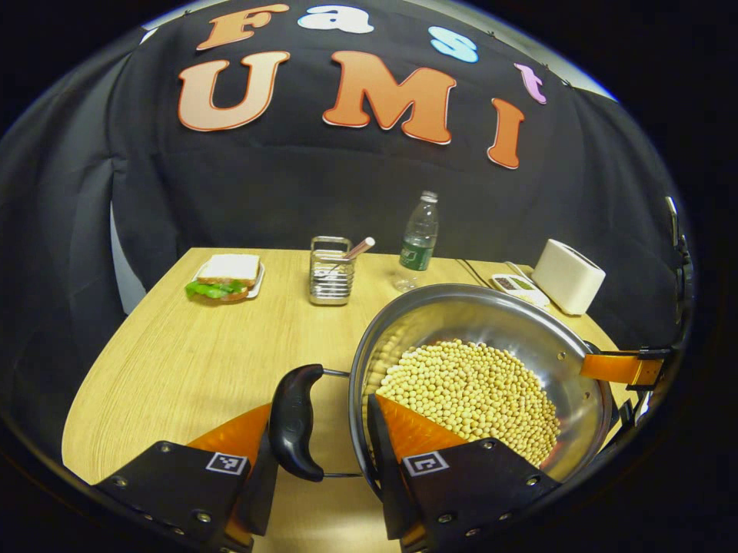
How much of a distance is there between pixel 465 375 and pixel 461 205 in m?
0.647

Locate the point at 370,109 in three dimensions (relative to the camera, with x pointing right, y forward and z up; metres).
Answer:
(0.030, 0.499, 0.488)

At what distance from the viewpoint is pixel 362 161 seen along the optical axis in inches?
22.99

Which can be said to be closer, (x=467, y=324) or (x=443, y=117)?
(x=467, y=324)

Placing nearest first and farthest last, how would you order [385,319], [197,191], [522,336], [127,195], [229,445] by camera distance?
1. [229,445]
2. [385,319]
3. [522,336]
4. [127,195]
5. [197,191]

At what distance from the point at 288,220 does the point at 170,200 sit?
36.6 centimetres

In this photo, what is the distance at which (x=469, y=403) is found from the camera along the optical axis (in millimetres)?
192

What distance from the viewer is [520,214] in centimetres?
73.3

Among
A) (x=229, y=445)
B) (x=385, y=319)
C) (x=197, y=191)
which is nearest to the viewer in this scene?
(x=229, y=445)

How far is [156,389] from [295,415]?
176mm

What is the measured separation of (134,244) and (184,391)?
57.6cm

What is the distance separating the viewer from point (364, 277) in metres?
0.438

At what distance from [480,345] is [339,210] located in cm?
53.5

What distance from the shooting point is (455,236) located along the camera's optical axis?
78.0cm

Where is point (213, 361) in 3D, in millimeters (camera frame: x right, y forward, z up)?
(-156, 202, -101)

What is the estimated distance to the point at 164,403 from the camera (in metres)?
0.135

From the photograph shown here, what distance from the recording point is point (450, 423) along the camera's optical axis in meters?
0.167

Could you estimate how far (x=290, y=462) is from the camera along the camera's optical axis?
7.1 centimetres

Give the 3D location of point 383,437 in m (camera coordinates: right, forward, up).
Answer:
(0.011, 0.091, -0.083)

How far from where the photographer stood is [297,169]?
56.3 cm

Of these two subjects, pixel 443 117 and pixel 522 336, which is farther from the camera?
pixel 443 117

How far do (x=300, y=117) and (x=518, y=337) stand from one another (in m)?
0.673

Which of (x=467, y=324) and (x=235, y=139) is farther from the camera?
(x=235, y=139)
